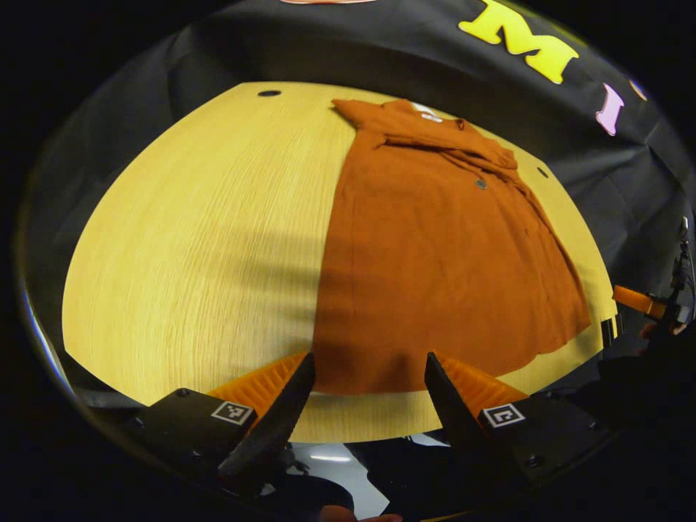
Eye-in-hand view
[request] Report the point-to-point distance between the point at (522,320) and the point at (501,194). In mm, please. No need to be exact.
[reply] 216 mm.
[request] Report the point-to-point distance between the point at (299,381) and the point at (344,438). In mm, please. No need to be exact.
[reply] 69 mm.
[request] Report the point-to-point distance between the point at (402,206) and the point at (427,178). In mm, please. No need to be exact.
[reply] 75 mm.
